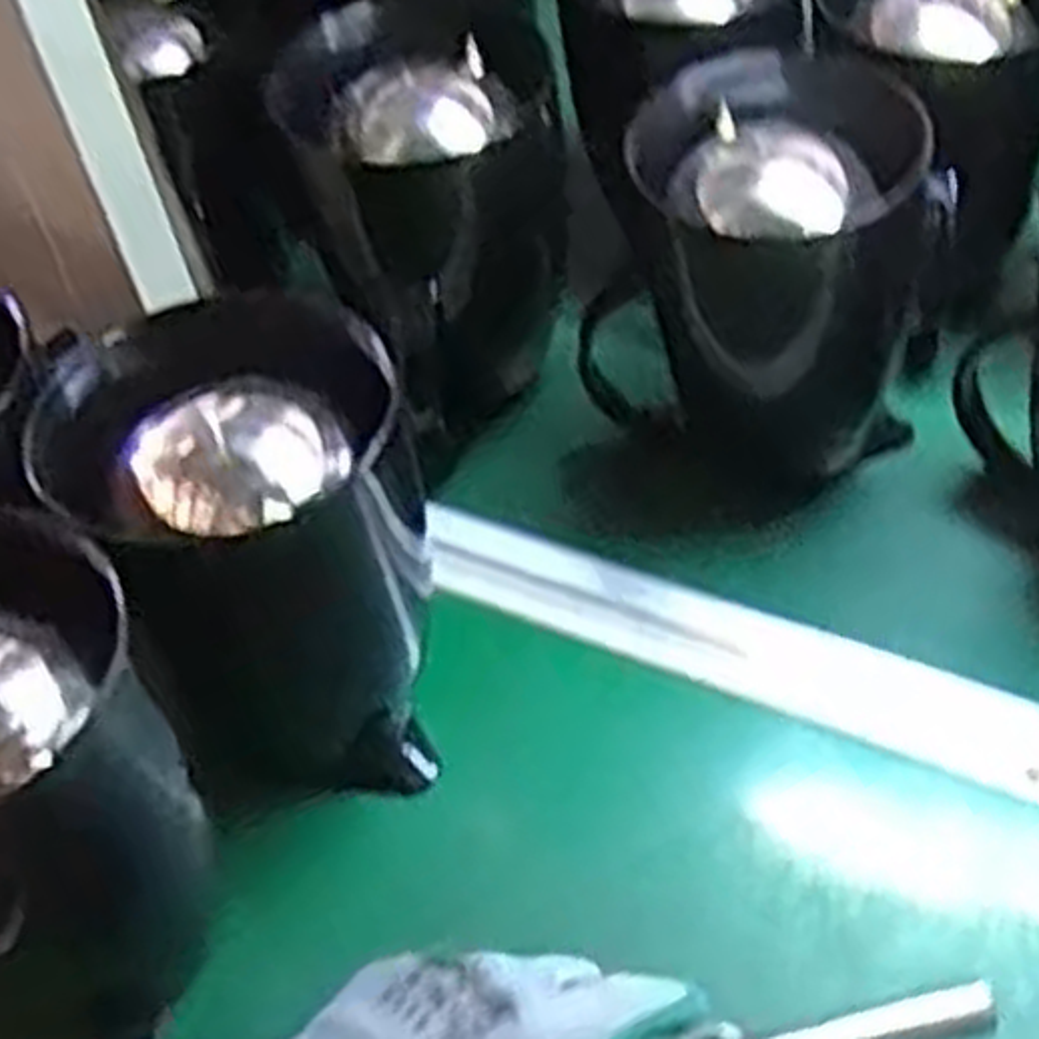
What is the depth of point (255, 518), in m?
0.527
